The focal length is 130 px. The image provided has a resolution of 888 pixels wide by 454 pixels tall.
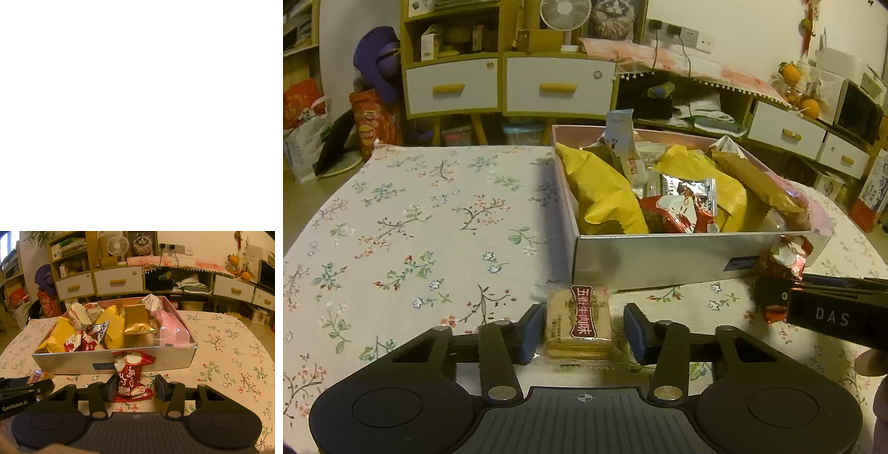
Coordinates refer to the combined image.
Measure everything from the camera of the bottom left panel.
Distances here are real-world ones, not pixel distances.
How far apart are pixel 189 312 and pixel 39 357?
369 mm

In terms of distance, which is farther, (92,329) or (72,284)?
(72,284)

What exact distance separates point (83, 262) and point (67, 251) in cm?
20.9

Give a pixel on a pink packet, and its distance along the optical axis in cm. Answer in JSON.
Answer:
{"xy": [172, 329], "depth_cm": 15.6}

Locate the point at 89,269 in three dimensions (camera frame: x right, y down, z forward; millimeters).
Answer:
(-377, -634, 849)

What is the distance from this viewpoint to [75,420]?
4.8cm

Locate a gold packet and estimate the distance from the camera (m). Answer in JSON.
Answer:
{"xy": [137, 320], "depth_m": 0.179}

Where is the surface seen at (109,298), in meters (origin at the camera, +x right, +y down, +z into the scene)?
(-0.228, -0.416, 1.002)

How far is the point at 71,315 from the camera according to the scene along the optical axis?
21.3cm

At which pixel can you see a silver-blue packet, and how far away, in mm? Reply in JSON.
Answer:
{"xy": [98, 329], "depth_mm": 199}

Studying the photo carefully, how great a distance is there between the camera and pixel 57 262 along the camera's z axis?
0.78 m

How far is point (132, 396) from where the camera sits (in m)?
0.14

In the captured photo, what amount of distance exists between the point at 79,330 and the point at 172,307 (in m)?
0.19

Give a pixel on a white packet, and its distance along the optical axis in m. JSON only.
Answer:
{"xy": [78, 313], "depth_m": 0.233}

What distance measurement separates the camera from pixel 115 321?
0.20 m

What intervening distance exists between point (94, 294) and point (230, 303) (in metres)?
1.28

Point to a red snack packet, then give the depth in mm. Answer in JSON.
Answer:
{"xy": [131, 377], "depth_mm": 139}

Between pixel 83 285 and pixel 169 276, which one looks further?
pixel 83 285

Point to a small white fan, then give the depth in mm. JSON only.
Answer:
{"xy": [118, 245], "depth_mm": 764}

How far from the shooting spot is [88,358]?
160mm

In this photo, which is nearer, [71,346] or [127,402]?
[127,402]

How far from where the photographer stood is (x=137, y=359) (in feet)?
0.47

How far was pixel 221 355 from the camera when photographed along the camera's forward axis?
7.73 inches
